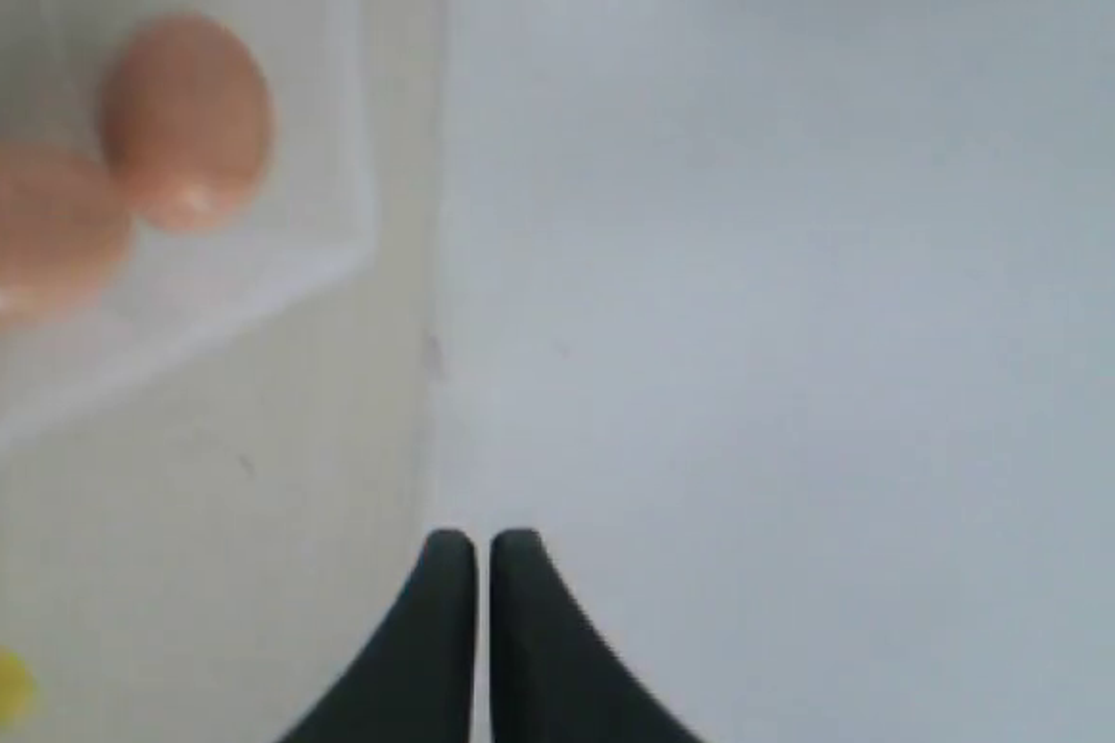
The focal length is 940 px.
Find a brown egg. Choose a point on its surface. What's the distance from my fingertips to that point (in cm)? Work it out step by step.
Where the fingertips would meet: at (493, 596), depth ≈ 12.0 cm
Brown egg: at (187, 119), depth ≈ 24.5 cm
Forward = object depth - fingertip depth = 24.5 - 12.0 = 12.5 cm
Right of the fingertips ≈ -8.0 cm
Down from the fingertips ≈ -9.0 cm
Total distance = sqrt(forward^2 + right^2 + down^2) = sqrt(12.5^2 + (-8.0)^2 + (-9.0)^2) = 17.4 cm
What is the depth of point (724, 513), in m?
0.39
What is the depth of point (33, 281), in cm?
20.6
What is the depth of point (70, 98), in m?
0.26
